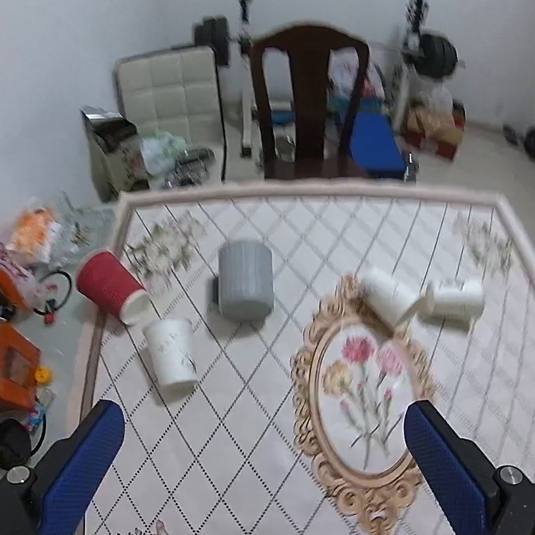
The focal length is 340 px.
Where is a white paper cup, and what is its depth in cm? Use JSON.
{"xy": [168, 338], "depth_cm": 44.5}
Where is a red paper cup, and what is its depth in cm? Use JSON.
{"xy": [106, 283], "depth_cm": 48.7}
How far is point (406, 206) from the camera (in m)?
0.655
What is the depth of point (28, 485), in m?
0.065
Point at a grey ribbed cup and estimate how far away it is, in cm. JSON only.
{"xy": [245, 263], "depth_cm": 48.8}
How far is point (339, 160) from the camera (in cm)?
127.2
